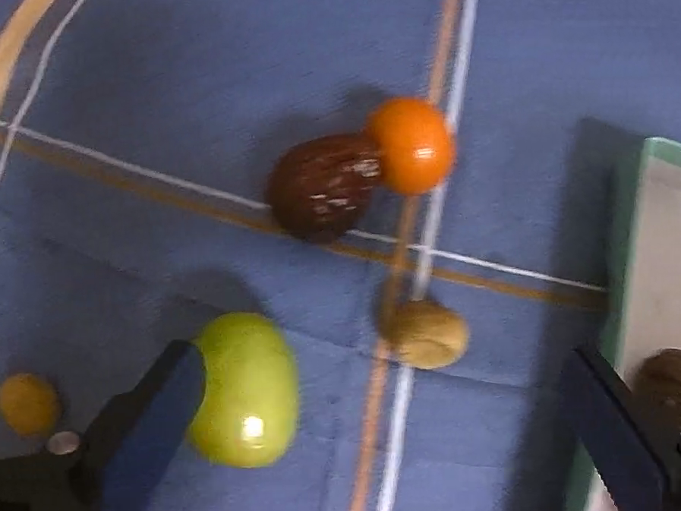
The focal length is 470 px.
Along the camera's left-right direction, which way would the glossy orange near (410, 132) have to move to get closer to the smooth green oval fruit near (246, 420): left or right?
left

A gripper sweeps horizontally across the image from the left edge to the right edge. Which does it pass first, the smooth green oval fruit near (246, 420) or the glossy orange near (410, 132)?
the smooth green oval fruit

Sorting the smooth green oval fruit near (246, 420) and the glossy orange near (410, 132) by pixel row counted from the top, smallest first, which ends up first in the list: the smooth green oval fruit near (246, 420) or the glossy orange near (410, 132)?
the glossy orange

